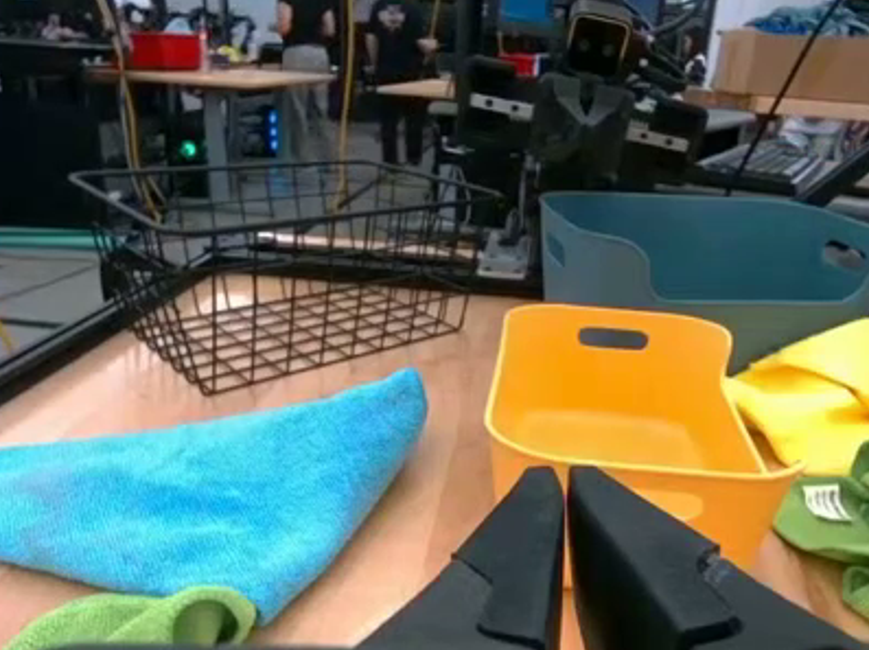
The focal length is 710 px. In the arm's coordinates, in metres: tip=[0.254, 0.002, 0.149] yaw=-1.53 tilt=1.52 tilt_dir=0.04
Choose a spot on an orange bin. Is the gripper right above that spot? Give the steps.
Orange bin: at (607, 399)
Where the gripper would land: below the picture
Offset right in the picture ≈ 0.075 m
Offset up in the picture ≈ 0.359 m
Picture right, in the arm's axes = (cos(yaw), sin(yaw)) = (cos(-1.53), sin(-1.53)) = (0.041, -0.999)
Picture up, in the arm's axes = (-sin(yaw), cos(yaw)) = (0.999, 0.041)
Move = offset right × picture right + offset up × picture up = 0.075 × (0.041, -0.999) + 0.359 × (0.999, 0.041) = (0.362, -0.060) m
Goal = tip + move = (0.254, 0.002) + (0.362, -0.060) = (0.616, -0.058) m
Distance to move = √(0.362² + (-0.060)²) = 0.367 m
Lined up (within 0.02 m)? 0.367 ≥ 0.02, so no
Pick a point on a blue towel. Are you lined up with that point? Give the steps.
Blue towel: at (222, 502)
Where the gripper would land: below the picture
Offset right in the picture ≈ -0.141 m
Offset up in the picture ≈ 0.213 m
Picture right, in the arm's axes = (cos(yaw), sin(yaw)) = (cos(-1.53), sin(-1.53)) = (0.041, -0.999)
Picture up, in the arm's axes = (-sin(yaw), cos(yaw)) = (0.999, 0.041)
Move = offset right × picture right + offset up × picture up = -0.141 × (0.041, -0.999) + 0.213 × (0.999, 0.041) = (0.207, 0.150) m
Goal = tip + move = (0.254, 0.002) + (0.207, 0.150) = (0.461, 0.152) m
Distance to move = √(0.207² + 0.150²) = 0.256 m
Lined up (within 0.02 m)? 0.256 ≥ 0.02, so no
